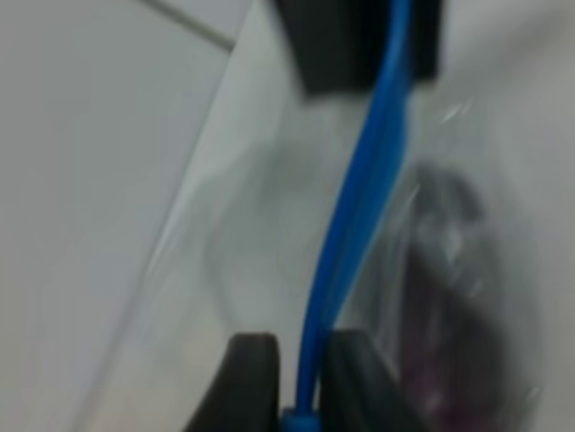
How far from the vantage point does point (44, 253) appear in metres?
0.539

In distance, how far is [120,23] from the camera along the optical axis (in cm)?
58.8

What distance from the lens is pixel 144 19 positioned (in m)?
0.600

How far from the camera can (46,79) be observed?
553 millimetres

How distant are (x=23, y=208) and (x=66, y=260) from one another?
4.2 cm

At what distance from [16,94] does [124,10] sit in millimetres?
101

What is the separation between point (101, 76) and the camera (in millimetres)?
577

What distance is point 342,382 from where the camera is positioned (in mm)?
107

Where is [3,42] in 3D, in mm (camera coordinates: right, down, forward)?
(-177, -108, 537)

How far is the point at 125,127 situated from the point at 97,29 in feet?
0.225

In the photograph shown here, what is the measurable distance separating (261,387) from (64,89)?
1.608ft

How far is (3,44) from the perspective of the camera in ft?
1.762

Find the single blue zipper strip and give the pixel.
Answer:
[366, 168]

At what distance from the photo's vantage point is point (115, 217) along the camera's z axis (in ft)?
1.872

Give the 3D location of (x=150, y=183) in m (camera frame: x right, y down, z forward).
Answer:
(-0.094, -0.022, 0.588)
